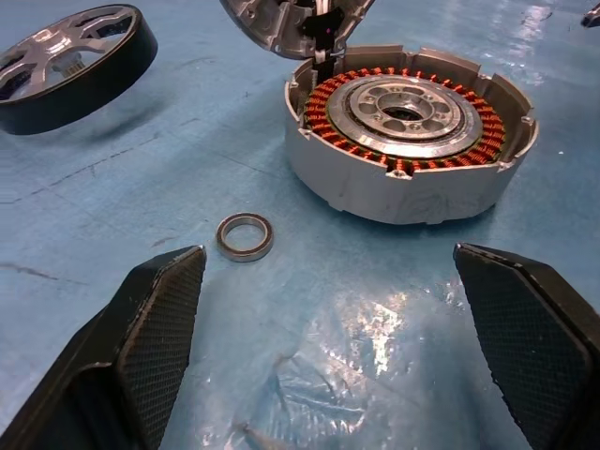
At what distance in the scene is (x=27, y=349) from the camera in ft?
0.339

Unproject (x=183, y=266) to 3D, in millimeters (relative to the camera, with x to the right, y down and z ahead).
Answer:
(-28, 9, 89)

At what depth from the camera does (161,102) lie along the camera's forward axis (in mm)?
191

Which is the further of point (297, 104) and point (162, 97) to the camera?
point (162, 97)

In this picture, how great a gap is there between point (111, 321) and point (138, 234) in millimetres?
73

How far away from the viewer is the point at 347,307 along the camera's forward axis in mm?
118

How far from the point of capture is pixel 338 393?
0.102m

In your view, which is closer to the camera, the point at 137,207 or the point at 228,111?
the point at 137,207

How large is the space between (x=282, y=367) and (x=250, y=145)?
0.339ft

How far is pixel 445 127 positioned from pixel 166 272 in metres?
0.112

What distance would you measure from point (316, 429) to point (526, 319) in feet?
0.191

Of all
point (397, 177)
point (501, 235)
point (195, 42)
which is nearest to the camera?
point (397, 177)

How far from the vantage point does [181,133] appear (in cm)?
17.4

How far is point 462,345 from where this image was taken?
0.368 ft

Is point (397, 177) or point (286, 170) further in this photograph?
point (286, 170)

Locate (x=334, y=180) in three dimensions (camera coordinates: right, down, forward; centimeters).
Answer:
(1.1, -1.7, 12.7)

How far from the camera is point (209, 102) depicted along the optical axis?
19.3cm

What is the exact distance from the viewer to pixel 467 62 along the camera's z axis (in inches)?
6.36

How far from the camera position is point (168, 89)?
0.200 meters

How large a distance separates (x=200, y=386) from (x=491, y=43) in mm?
300

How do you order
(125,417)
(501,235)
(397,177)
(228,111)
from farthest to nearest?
(228,111) → (501,235) → (397,177) → (125,417)

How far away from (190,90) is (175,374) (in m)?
0.163

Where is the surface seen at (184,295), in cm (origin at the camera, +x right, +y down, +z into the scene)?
(-2.8, 1.6, 8.9)
